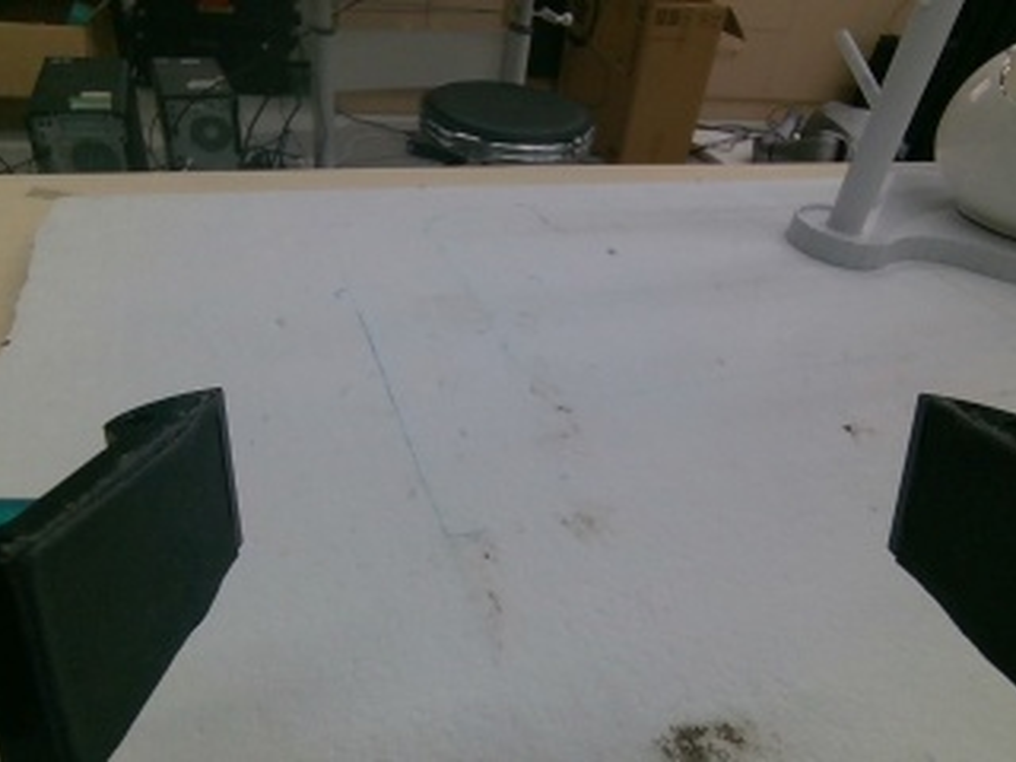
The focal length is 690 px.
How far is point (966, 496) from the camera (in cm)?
7.6
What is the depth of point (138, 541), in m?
0.069
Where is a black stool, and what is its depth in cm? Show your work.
Pixel: (503, 122)
Opposite edges: (420, 123), (592, 123)
Size in the image = 592 - 420 = 172 px
Actual size ≈ 30.0 cm
Distance from the camera = focal length · actual size / size in the image = 690 · 30.0 / 172 = 120.3 cm
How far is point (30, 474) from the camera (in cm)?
20.2
